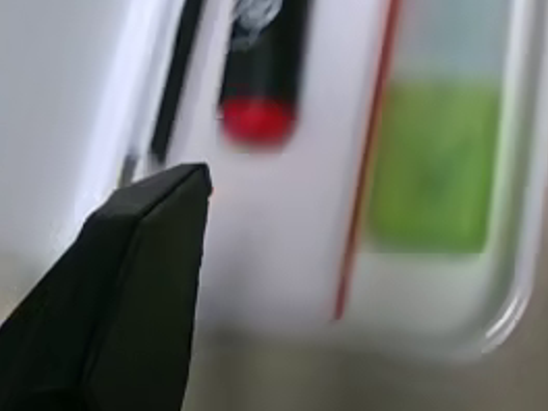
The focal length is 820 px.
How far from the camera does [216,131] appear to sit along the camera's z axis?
187 millimetres

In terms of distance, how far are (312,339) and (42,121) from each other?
0.231 ft

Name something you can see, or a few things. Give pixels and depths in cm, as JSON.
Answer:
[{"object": "tray", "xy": [524, 100], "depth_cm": 17.4}]

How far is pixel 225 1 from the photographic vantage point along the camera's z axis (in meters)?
0.191

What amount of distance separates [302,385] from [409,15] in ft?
0.275

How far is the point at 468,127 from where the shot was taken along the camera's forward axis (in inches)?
6.58

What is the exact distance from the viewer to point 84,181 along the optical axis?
178mm

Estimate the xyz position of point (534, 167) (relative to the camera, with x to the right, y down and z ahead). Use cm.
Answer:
(5.6, -0.8, 17.0)

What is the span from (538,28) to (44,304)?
0.131 meters

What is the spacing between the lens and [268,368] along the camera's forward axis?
174mm

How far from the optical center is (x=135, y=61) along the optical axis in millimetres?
186

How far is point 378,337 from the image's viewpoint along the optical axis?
0.558ft

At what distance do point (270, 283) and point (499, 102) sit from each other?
0.062 m

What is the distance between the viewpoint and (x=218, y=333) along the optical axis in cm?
17.8

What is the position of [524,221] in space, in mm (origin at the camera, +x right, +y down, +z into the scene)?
(53, 3, 168)
